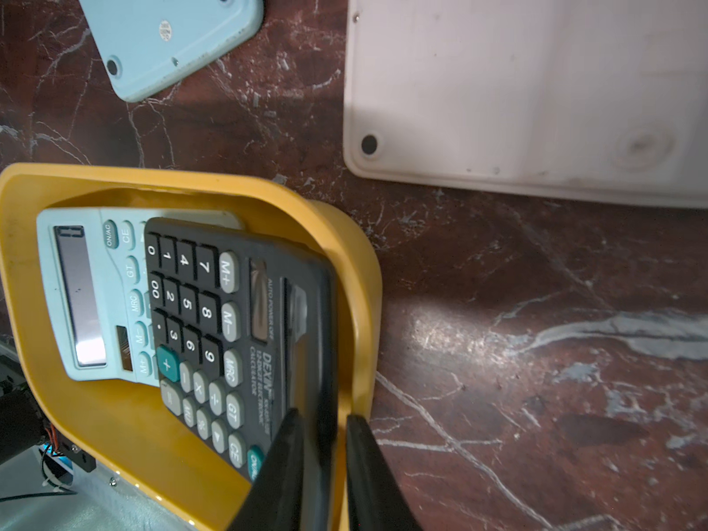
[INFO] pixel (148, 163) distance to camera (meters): 0.196
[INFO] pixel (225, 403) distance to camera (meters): 0.136
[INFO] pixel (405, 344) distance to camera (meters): 0.162
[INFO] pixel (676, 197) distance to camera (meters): 0.092
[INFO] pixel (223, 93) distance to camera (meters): 0.166
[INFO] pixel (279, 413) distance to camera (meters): 0.111
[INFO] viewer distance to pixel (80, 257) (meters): 0.178
